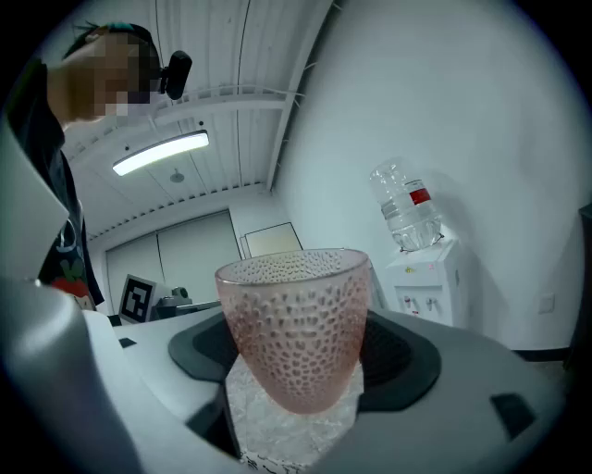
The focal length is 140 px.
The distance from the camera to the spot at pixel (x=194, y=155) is 1.61 meters.
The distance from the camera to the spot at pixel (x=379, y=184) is 0.59 meters.
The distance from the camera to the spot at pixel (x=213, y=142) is 1.55 meters.
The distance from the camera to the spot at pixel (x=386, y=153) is 0.75 meters.
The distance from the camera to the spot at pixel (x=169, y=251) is 2.29 meters.
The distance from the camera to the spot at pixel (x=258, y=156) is 2.20 meters.
